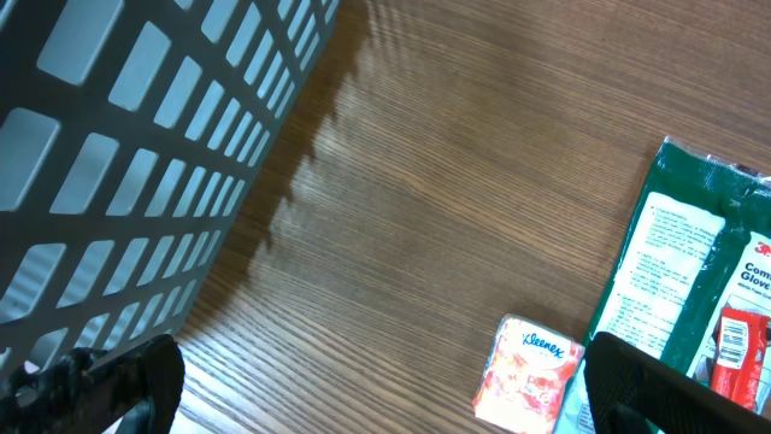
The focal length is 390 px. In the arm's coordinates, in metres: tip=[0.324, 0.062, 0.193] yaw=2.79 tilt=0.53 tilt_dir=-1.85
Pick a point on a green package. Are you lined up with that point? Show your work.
Green package: at (692, 269)
Spot straight below the gripper: (398, 282)
Offset right in the picture ≈ 0.210 m
Offset up in the picture ≈ 0.012 m
Picture right, in the arm's axes = (cos(yaw), sin(yaw)) = (cos(2.79), sin(2.79)) = (-0.939, 0.344)
Picture up, in the arm's axes = (-sin(yaw), cos(yaw)) = (-0.344, -0.939)
Move = offset right * picture right + offset up * picture up = 0.210 * (-0.939, 0.344) + 0.012 * (-0.344, -0.939) = (-0.201, 0.061) m
Goal = tip + move = (0.324, 0.062) + (-0.201, 0.061) = (0.123, 0.123) m
Distance to move = sqrt((-0.201)^2 + 0.061^2) = 0.210 m
Lined up (within 0.02 m)? 0.210 >= 0.02, so no
